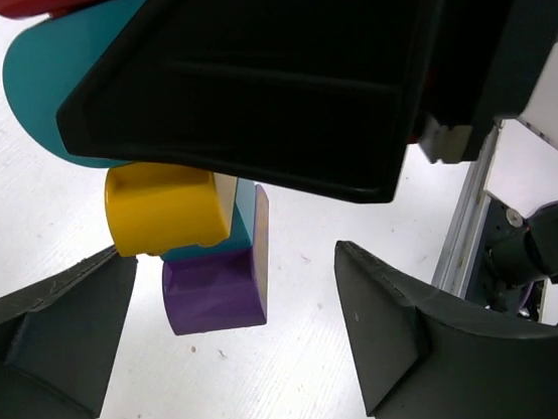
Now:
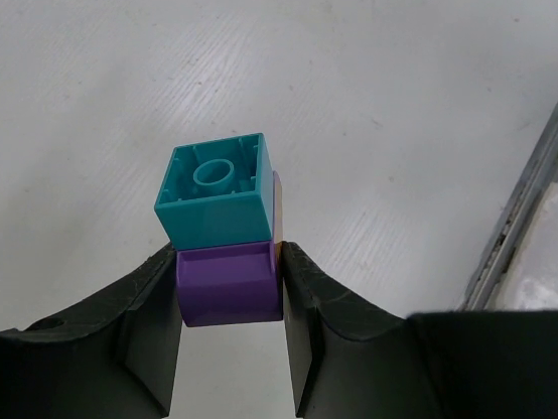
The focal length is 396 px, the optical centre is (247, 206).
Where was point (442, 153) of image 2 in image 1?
hidden
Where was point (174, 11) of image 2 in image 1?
hidden
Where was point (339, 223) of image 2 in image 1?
[278, 347]
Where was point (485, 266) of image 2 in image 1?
hidden
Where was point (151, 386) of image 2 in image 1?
on the gripper
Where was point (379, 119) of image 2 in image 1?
[307, 254]
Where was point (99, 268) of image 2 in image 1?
hidden
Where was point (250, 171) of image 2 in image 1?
moved
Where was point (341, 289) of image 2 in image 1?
on the gripper
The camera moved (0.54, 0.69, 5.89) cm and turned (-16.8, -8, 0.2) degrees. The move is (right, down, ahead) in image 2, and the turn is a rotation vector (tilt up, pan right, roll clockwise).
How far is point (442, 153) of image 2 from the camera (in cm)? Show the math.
Match in image 1: hidden, so can't triangulate
Depth ≈ 37.8 cm
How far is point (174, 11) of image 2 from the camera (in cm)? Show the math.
Match in image 1: hidden, so can't triangulate
Depth ≈ 34.3 cm
